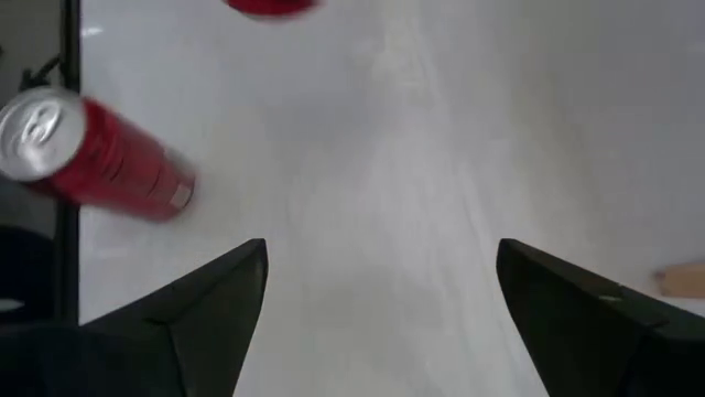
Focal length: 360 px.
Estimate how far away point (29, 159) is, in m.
0.19
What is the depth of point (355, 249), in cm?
29.8
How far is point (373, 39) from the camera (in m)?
0.34
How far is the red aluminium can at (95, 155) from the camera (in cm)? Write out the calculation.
Real size: about 5.8 cm
Endpoints: (79, 203), (111, 111)
Size in pixels = sqrt((111 - 79)^2 + (203 - 111)^2) = 97 px
Distance = focal length * real size / size in pixels = 360 * 5.8 / 97 = 21.5 cm
